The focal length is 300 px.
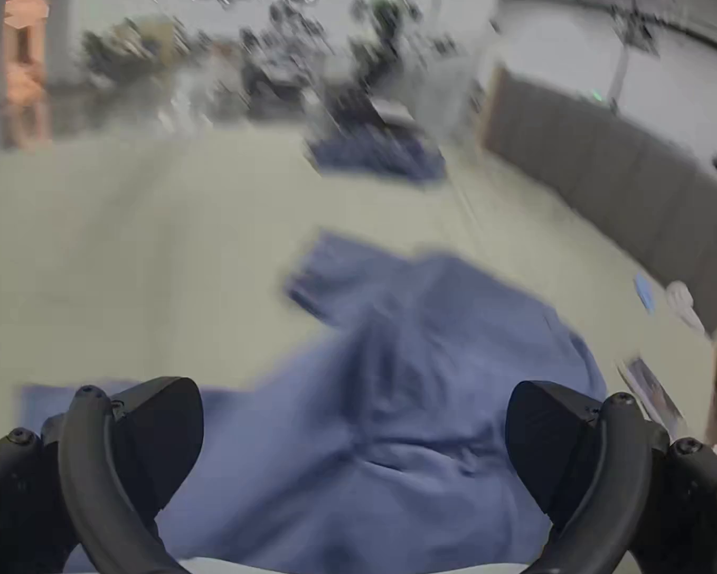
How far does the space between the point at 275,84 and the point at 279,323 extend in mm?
3869

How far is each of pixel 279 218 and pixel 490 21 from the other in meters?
2.775

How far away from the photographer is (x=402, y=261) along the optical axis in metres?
0.406

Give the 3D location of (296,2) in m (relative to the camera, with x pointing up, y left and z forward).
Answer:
(3.603, 0.807, 2.590)

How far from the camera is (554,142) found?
77.6 cm

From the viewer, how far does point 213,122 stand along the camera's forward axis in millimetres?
2238

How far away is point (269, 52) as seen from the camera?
2837 mm

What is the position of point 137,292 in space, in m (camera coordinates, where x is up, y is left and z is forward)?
(-0.014, 0.236, 0.265)

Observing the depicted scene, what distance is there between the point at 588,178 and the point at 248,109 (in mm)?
3255

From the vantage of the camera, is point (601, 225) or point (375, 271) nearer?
point (375, 271)

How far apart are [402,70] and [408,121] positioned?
4.794ft

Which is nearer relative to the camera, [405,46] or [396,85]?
[405,46]

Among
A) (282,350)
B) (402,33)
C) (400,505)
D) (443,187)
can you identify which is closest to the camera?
(400,505)

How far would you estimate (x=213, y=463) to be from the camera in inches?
6.91

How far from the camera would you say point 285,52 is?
2942 mm

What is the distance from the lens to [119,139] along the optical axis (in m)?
0.535

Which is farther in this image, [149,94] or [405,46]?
[149,94]

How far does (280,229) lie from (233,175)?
20.2 centimetres

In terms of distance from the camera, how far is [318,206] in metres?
0.480

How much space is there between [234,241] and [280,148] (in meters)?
0.404

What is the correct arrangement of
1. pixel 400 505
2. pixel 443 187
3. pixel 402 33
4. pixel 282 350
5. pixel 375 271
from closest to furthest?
1. pixel 400 505
2. pixel 282 350
3. pixel 375 271
4. pixel 443 187
5. pixel 402 33

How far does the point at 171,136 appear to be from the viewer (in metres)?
0.592

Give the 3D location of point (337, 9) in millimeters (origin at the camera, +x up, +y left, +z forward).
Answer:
(5110, 390, 3916)
